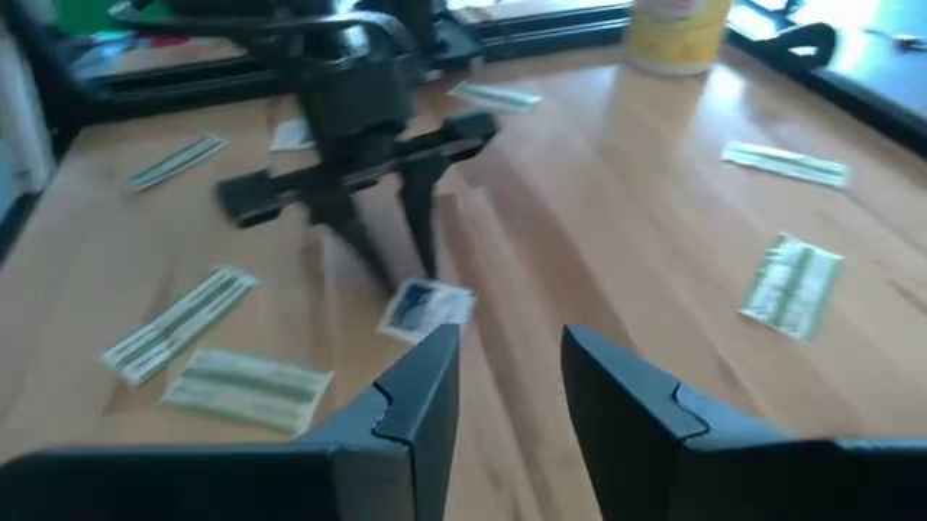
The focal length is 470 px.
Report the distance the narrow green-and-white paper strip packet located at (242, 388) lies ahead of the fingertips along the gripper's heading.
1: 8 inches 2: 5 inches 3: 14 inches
2
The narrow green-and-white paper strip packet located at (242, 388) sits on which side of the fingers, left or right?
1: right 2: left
2
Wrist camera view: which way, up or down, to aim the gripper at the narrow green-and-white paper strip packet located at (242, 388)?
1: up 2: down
2
